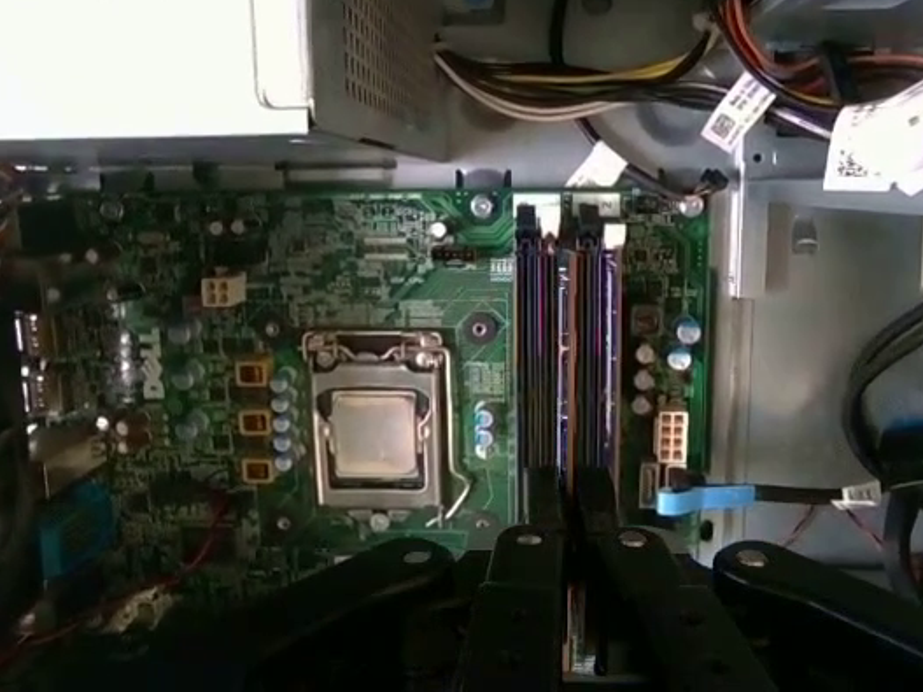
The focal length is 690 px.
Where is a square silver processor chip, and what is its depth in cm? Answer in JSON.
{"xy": [373, 424], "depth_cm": 24.8}
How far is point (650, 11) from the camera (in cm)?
24.0
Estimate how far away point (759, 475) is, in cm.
27.0
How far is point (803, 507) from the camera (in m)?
0.269
